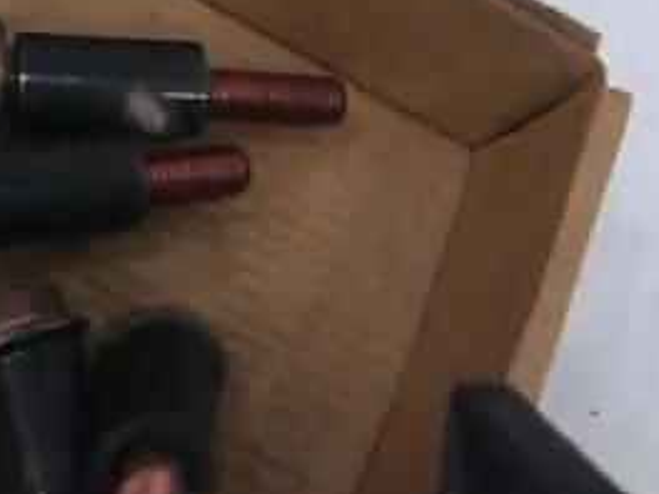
From the camera's point of view, is the point at x=502, y=158 more than 10 centimeters away?
Yes.

Distance of the point at x=405, y=108 from the lens in centimeters? Just the number.
24.8

Could you tell me how far apart the point at x=502, y=158 and the point at x=270, y=21 really are in centimeters? Just the number.
5.2

Estimate depth: the point at x=156, y=303. (in centimeters) Just the number.
22.3

